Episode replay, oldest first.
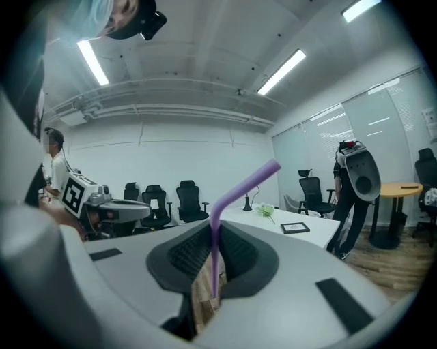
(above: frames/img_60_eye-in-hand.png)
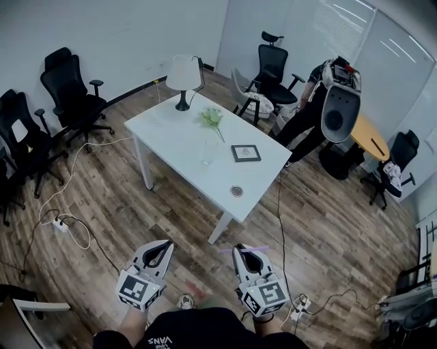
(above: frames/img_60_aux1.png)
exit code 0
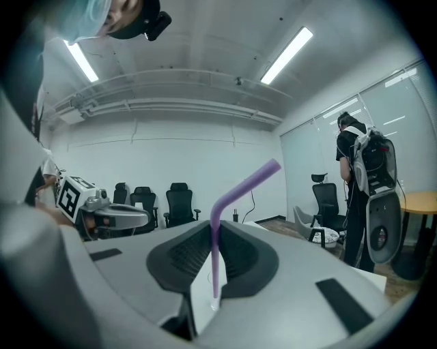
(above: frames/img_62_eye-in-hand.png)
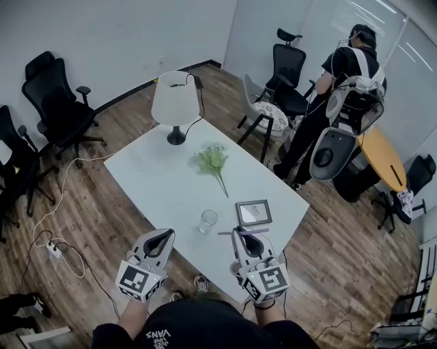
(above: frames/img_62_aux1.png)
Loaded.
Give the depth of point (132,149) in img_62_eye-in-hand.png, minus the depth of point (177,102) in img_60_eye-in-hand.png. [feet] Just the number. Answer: -1.5
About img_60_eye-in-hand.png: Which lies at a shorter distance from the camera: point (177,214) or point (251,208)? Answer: point (251,208)
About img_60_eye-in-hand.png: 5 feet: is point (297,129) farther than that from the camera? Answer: yes
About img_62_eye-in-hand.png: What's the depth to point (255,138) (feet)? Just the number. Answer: 9.3
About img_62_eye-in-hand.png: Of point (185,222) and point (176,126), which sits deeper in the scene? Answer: point (176,126)
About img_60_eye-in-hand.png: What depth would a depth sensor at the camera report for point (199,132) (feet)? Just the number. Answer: 9.0
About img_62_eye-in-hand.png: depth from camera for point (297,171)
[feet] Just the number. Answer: 7.4
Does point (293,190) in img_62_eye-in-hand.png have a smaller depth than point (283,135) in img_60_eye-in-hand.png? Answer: yes
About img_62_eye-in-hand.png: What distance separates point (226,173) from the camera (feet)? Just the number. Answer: 8.0
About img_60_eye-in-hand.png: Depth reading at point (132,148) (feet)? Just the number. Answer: 6.9
